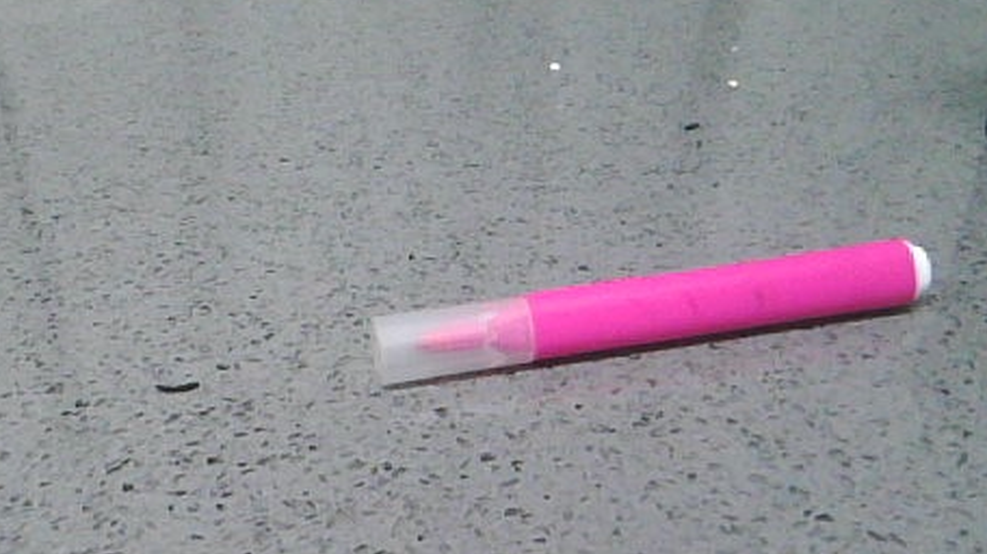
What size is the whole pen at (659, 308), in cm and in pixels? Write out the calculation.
Actual size ≈ 12.9 cm
Edges: (374, 353), (931, 267)
Size in the image = √((931 - 374)² + (353 - 267)²) = 564 px
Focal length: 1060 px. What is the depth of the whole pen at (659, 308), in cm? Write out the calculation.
Depth = focal length × actual size / size in the image = 1060 × 12.9 / 564 = 24.2 cm
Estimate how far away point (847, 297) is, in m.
0.243
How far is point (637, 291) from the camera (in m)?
0.236
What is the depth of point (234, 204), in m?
0.319
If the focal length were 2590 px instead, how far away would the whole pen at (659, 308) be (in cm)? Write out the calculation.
Depth = focal length × actual size / size in the image = 2590 × 12.9 / 564 = 59.2 cm
